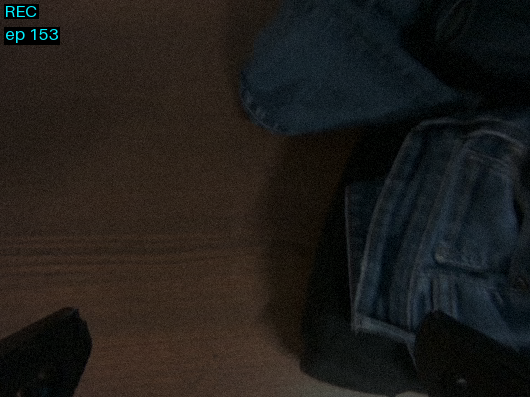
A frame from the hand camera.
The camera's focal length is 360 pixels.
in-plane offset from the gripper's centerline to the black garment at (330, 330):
Right 6.1 cm, down 13.7 cm
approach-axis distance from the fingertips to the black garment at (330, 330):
13.7 cm
